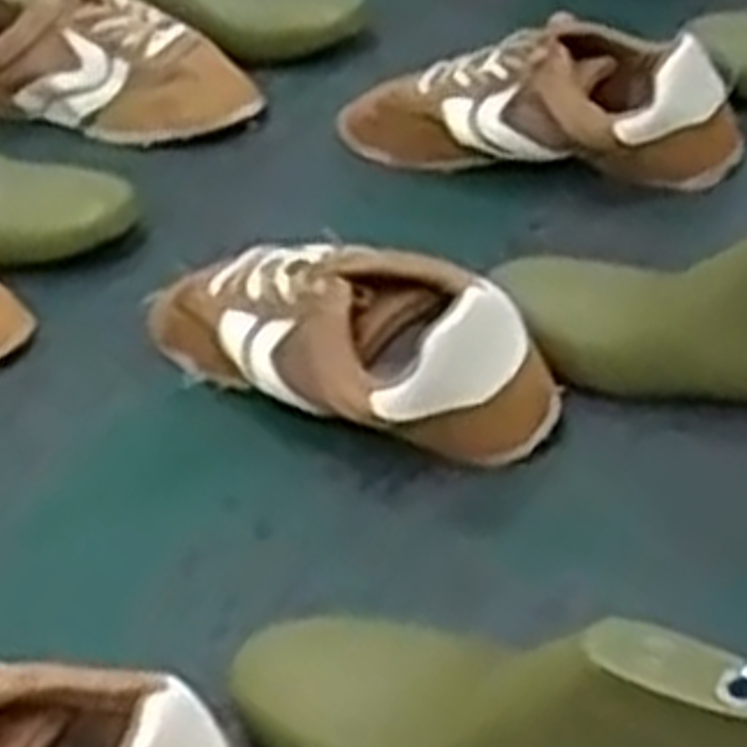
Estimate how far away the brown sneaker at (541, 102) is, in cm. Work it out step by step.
Edge pixels: (337, 114), (745, 147)
Real size across the line of sight ≈ 24.4 cm
Size in the image = √((745 - 337)² + (147 - 114)²) = 409 px
Focal length ≈ 1830 px
Distance = focal length · real size / size in the image = 1830 · 24.4 / 409 = 109.2 cm
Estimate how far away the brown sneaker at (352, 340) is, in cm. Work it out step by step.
Edge pixels: (159, 290), (559, 418)
Real size across the line of sight ≈ 20.8 cm
Size in the image = √((559 - 159)² + (418 - 290)²) = 420 px
Distance = focal length · real size / size in the image = 1830 · 20.8 / 420 = 90.6 cm
